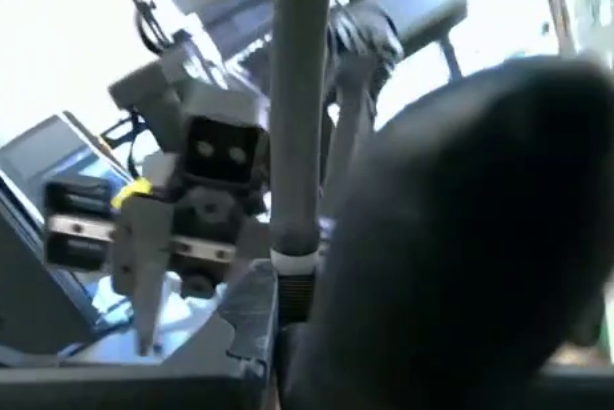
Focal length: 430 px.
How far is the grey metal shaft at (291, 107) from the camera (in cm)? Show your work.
True size ~ 1.1 cm
Edge pixels: (271, 107), (322, 109)
Apparent size = sqrt((322 - 271)**2 + (109 - 107)**2) = 51 px
Distance from the camera = focal length * true size / apparent size = 430 * 1.1 / 51 = 9.3 cm
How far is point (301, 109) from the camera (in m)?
0.090
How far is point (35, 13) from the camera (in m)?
2.209
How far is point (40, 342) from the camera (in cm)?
236.0
